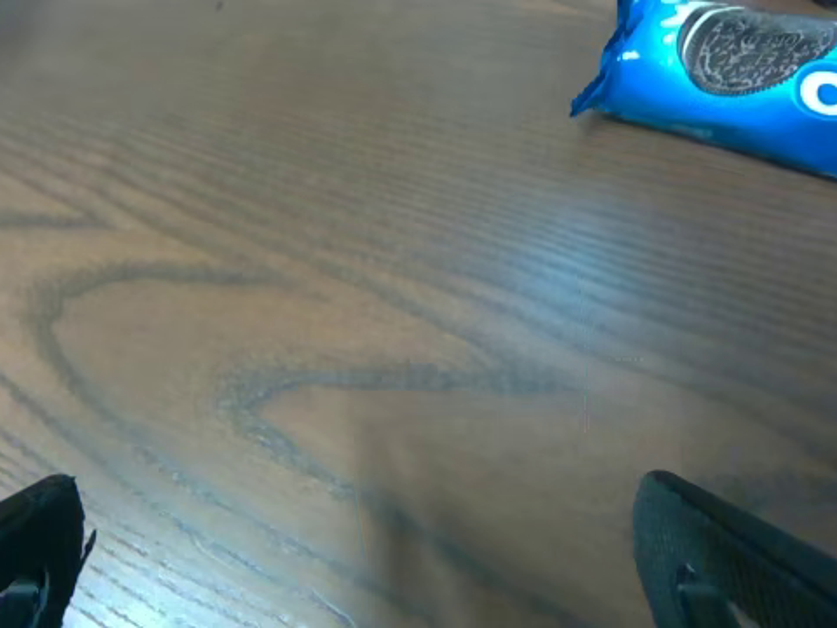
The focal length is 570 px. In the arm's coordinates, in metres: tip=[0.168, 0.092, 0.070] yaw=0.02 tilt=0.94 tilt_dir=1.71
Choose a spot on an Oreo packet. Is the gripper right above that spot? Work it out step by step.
Oreo packet: at (782, 86)
Where the gripper would land: (391, 565)
Offset right in the picture ≈ 0.137 m
Offset up in the picture ≈ 0.140 m
Picture right, in the arm's axes = (cos(yaw), sin(yaw)) = (cos(0.02), sin(0.02)) = (1.000, 0.020)
Picture up, in the arm's axes = (-sin(yaw), cos(yaw)) = (-0.020, 1.000)
Move = offset right × picture right + offset up × picture up = 0.137 × (1.000, 0.020) + 0.140 × (-0.020, 1.000) = (0.134, 0.143) m
Target = tip + move = (0.168, 0.092) + (0.134, 0.143) = (0.302, 0.235) m
Distance to move = √(0.134² + 0.143²) = 0.196 m
Lined up (within 0.02 m)? 0.196 ≥ 0.02, so no
